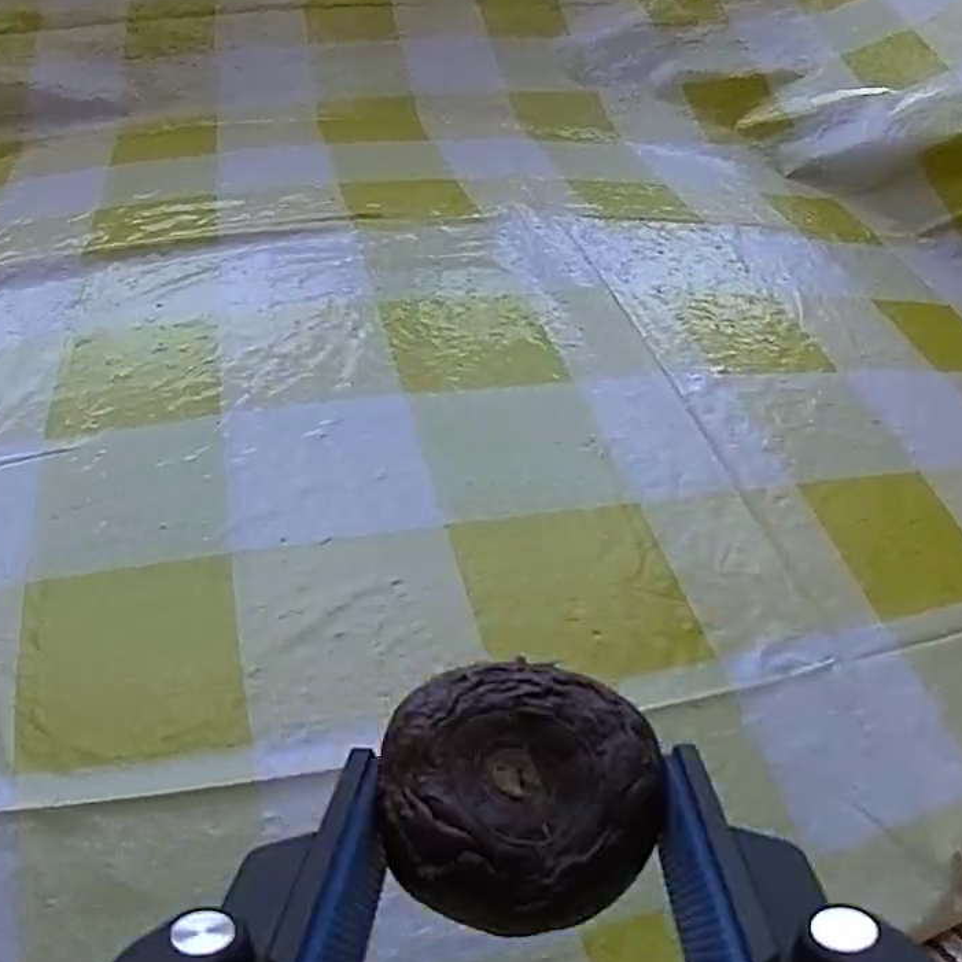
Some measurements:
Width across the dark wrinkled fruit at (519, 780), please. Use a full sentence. The physical width of the dark wrinkled fruit at (519, 780) comes out to 3.8 centimeters.
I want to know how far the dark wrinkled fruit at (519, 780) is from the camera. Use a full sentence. The range from the camera to the dark wrinkled fruit at (519, 780) is 11.1 centimeters.
